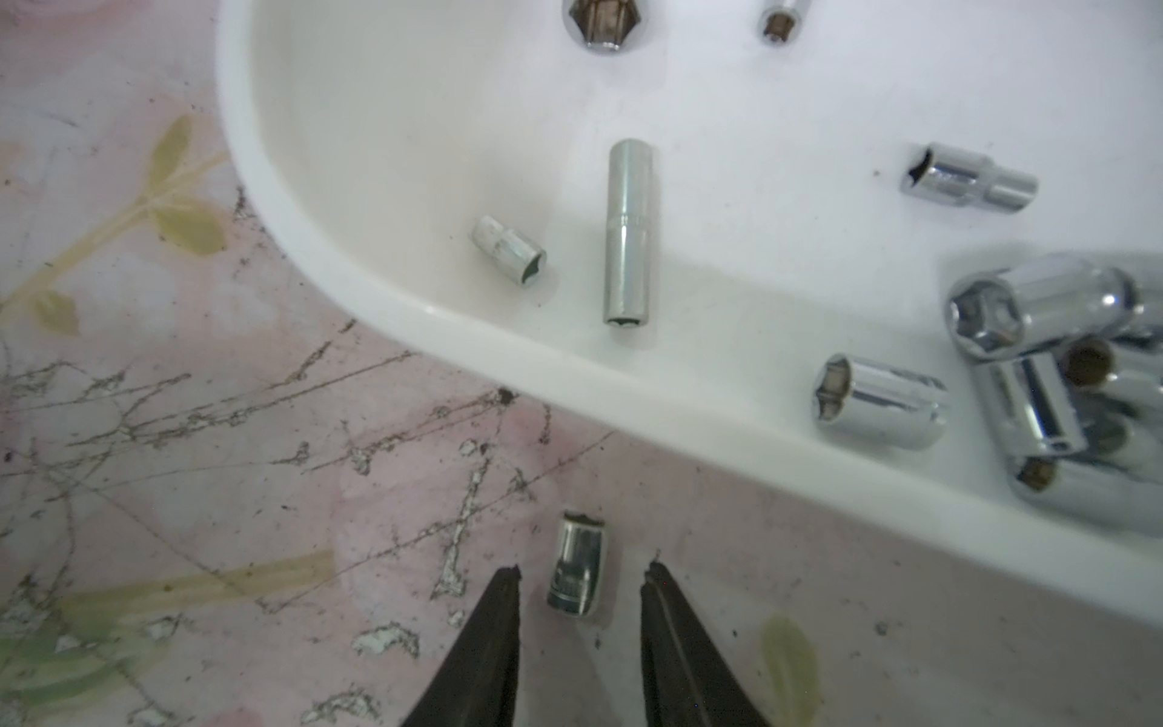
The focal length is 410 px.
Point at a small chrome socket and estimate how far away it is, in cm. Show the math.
Location: (577, 564)
Endpoints: (556, 561), (603, 570)
Span in pixels = √((603 - 556)² + (570 - 561)²) = 48 px
True span ≈ 1.2 cm
Distance from the camera = focal length · true span / span in pixels = 410 · 1.2 / 48 = 10.2 cm
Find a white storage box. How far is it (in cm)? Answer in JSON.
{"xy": [441, 322], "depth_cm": 4.8}
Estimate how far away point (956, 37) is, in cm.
11.6
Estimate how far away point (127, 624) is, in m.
0.116
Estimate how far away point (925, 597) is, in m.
0.101
